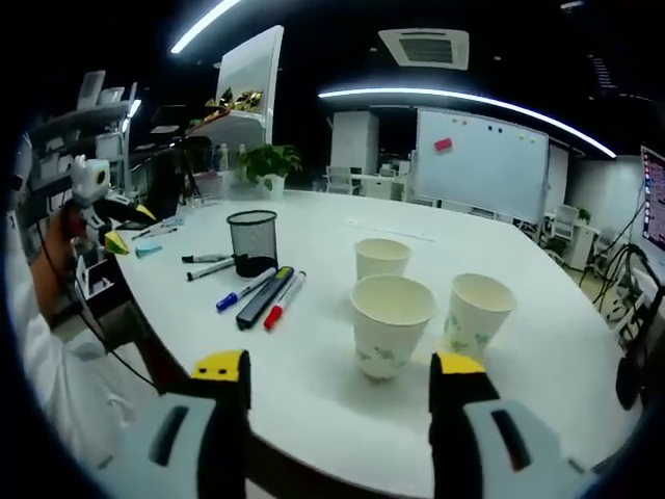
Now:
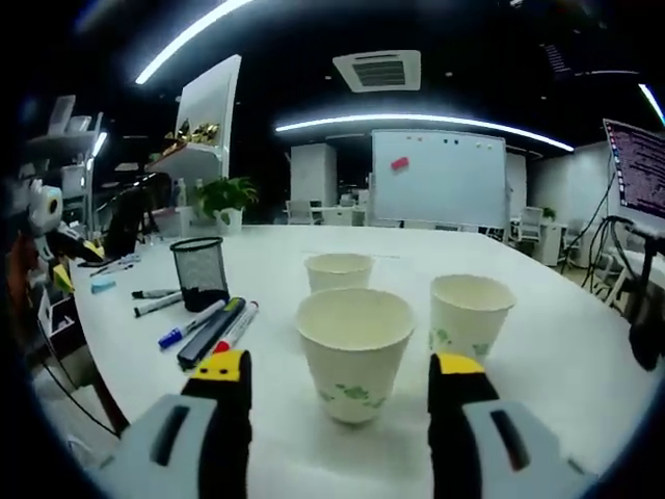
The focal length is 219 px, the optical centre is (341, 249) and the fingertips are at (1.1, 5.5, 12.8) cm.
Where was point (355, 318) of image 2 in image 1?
[392, 299]
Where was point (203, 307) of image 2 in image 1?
[255, 273]
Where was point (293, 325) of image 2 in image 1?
[342, 298]
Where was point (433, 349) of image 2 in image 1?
[447, 331]
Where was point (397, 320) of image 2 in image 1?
[423, 305]
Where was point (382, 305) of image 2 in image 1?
[414, 292]
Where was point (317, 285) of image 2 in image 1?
[363, 267]
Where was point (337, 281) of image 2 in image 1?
[380, 266]
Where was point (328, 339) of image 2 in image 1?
[369, 311]
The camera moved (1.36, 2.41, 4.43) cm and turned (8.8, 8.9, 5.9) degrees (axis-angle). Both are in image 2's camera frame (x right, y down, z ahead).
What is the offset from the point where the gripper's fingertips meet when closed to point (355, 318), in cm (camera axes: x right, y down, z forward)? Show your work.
Same point in image 1: (392, 299)
Lens distortion: too large to triangulate
Depth by eye ~ 15.5 cm
Right of the camera ~ 1.0 cm
Down from the camera ~ 5.1 cm
From the fingertips = (right, down, depth) - fingertips = (1.0, 5.1, 15.5) - (1.1, 5.5, 12.8) = (-0.1, -0.4, 2.7) cm
Between the fingers? no
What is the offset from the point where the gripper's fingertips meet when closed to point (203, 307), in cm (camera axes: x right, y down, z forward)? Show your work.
Same point in image 1: (255, 273)
Lens distortion: too large to triangulate
Depth by eye ~ 26.7 cm
Right of the camera ~ -20.3 cm
Down from the camera ~ 8.4 cm
From the fingertips = (right, down, depth) - fingertips = (-20.3, 8.4, 26.7) - (1.1, 5.5, 12.8) = (-21.4, 2.9, 13.9) cm
Between the fingers? no
